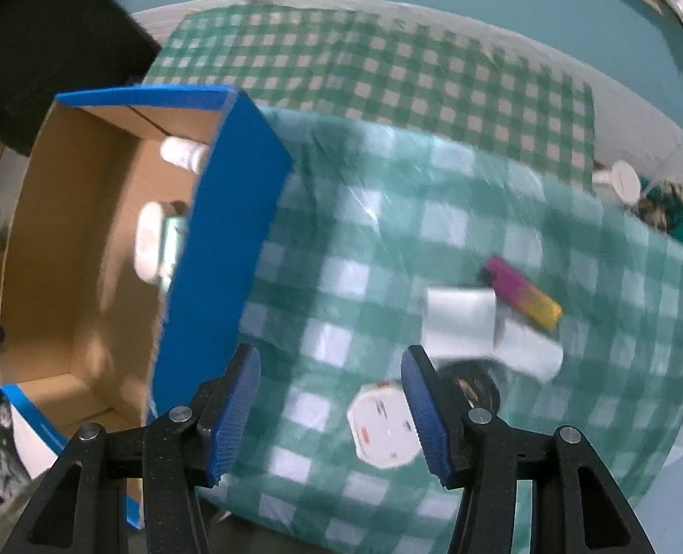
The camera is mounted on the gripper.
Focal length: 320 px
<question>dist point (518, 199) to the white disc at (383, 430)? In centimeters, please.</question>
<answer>It comes to 21.2 centimeters.</answer>
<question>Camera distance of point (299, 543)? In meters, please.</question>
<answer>Somewhere near 0.246 meters.</answer>
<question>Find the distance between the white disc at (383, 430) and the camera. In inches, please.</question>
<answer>8.7 inches from the camera.</answer>
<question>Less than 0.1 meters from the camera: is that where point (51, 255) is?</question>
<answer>No</answer>
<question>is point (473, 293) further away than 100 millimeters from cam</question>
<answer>Yes</answer>
